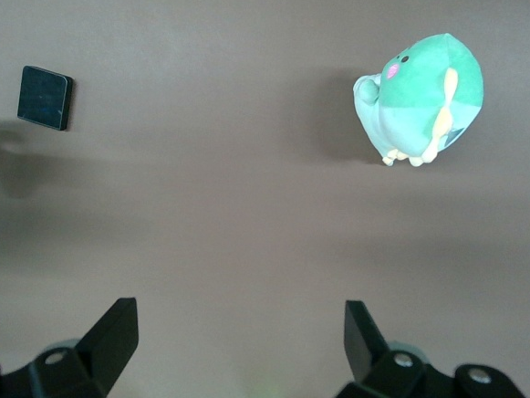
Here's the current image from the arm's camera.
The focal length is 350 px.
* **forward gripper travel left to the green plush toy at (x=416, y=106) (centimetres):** 20
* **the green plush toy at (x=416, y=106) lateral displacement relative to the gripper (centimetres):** 16 right
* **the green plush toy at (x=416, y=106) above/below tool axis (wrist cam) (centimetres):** 11 up
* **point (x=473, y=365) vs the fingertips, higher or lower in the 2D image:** lower
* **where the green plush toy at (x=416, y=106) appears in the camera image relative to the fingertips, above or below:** above
